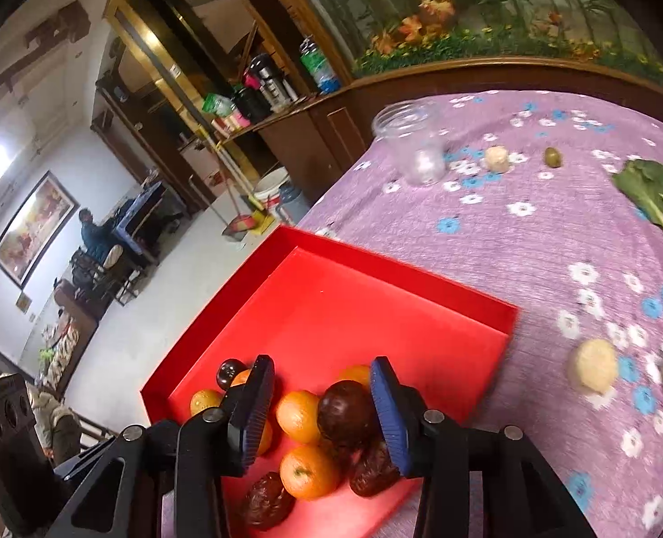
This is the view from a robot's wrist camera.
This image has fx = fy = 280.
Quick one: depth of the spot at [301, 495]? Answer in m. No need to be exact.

0.12 m.

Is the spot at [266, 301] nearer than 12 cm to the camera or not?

No.

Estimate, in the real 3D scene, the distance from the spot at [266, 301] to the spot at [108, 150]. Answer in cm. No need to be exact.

521 cm.

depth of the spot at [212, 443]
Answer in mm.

61 mm.

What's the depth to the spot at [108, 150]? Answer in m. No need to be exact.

3.25 m.

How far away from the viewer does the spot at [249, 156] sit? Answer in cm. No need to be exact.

191 cm.

